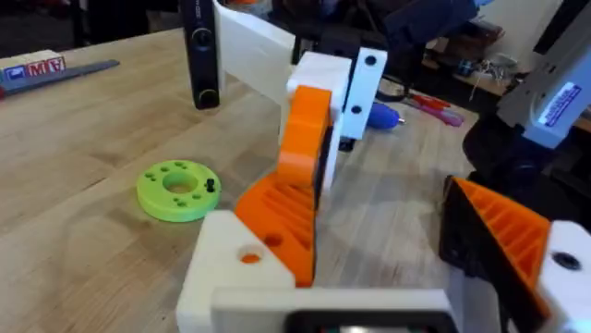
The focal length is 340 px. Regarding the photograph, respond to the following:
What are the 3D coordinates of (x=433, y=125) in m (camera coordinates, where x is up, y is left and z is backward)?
(0.098, -0.309, -0.739)

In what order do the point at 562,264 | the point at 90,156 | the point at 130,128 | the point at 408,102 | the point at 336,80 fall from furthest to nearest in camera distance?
the point at 408,102 → the point at 130,128 → the point at 90,156 → the point at 336,80 → the point at 562,264

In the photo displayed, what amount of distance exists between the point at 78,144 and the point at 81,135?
0.022 m

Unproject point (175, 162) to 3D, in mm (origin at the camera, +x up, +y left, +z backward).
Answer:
(9, 142, -408)

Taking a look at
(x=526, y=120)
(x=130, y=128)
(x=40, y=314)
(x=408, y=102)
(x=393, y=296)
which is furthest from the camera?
(x=408, y=102)

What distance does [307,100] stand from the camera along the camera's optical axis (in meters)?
0.163

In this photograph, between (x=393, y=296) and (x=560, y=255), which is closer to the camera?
(x=393, y=296)

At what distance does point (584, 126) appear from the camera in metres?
1.635

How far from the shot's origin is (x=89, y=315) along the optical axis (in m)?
0.264

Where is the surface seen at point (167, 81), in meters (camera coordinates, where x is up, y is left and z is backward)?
(0.161, 0.229, -0.615)

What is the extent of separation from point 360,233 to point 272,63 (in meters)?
0.234

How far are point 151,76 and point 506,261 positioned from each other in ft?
2.081

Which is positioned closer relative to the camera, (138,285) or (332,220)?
(138,285)

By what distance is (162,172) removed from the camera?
38.8 centimetres

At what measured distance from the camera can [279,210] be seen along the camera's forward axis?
13.3cm

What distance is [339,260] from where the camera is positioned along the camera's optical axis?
369mm

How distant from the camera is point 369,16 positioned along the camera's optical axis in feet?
1.018

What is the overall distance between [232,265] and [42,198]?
13.35 inches

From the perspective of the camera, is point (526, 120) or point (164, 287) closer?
point (164, 287)

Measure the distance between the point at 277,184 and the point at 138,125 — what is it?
0.402 m

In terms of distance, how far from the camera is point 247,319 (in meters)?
0.088

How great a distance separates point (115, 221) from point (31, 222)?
0.072 m

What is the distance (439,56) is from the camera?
1.893 m
